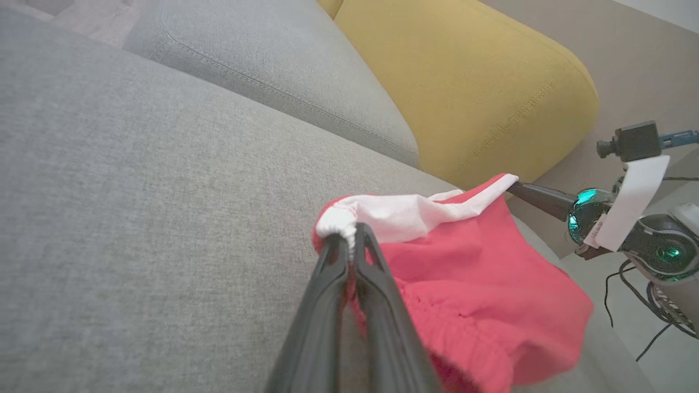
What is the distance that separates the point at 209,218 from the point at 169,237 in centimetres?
2.1

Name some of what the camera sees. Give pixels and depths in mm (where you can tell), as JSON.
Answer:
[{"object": "yellow cushion", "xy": [481, 92], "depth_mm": 585}, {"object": "garment", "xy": [481, 295]}]

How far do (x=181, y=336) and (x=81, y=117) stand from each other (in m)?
0.124

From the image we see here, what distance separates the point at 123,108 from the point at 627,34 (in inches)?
41.18

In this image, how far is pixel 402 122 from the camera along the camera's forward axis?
2.061 ft

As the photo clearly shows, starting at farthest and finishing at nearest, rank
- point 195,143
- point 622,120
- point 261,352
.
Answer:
1. point 622,120
2. point 195,143
3. point 261,352

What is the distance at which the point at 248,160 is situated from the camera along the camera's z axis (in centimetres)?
17.7

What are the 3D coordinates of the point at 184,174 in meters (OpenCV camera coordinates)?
(-0.087, -0.018, 0.140)

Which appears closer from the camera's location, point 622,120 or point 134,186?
point 134,186

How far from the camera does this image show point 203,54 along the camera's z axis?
13.29 inches

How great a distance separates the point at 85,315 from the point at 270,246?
7.4cm

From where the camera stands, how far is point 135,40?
330mm

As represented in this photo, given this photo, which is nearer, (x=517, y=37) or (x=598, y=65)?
(x=517, y=37)

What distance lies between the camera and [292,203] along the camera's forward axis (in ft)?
0.560

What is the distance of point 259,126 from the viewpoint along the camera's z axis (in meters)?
0.221

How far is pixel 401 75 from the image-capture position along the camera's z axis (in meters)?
0.792

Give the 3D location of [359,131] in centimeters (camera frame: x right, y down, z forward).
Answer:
(1.8, -14.2, 49.0)

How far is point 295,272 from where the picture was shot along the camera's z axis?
0.137 meters
